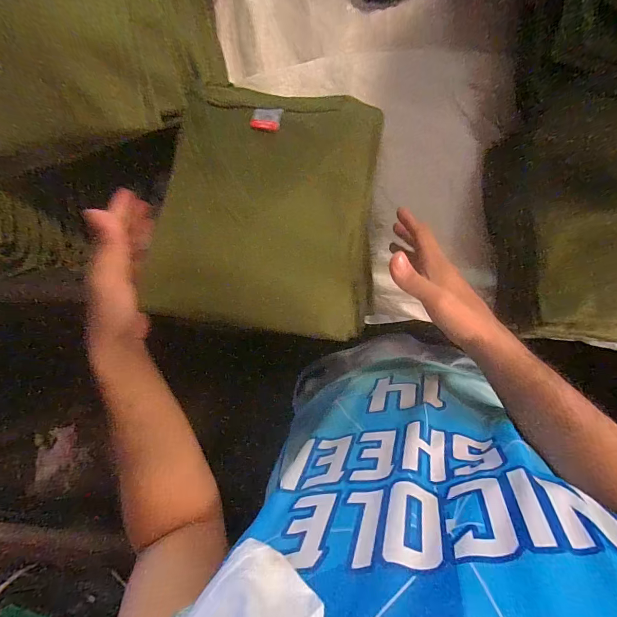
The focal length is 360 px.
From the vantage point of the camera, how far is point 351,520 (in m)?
0.26

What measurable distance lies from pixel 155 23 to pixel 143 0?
0.069 ft

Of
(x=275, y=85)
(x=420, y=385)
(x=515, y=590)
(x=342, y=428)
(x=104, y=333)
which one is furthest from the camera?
(x=275, y=85)

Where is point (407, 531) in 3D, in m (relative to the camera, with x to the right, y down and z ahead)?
(0.066, 0.148, 0.237)

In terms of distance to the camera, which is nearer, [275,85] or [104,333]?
[104,333]

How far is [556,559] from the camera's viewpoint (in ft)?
0.65

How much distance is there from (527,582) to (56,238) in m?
0.61

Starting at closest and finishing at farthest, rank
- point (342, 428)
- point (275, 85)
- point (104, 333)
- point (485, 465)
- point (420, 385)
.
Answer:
1. point (485, 465)
2. point (104, 333)
3. point (342, 428)
4. point (420, 385)
5. point (275, 85)

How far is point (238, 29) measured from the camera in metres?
0.58

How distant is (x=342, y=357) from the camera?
665 millimetres

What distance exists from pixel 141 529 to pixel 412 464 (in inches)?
10.81

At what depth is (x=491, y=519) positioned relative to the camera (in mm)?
232

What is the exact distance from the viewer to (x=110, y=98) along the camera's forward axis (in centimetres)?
37.1

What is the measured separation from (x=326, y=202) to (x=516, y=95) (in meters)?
0.34

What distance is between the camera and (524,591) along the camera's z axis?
188 mm

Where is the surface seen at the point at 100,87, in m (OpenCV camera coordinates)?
(-0.213, -0.226, 0.367)

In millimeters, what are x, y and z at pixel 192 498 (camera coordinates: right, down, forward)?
(-128, 209, 392)

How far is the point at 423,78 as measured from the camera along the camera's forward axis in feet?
1.75

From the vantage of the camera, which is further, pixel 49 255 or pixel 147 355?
pixel 49 255

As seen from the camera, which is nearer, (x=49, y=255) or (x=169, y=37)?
(x=169, y=37)

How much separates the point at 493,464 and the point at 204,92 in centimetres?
48.1

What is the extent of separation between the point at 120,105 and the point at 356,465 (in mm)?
428

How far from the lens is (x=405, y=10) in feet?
1.74
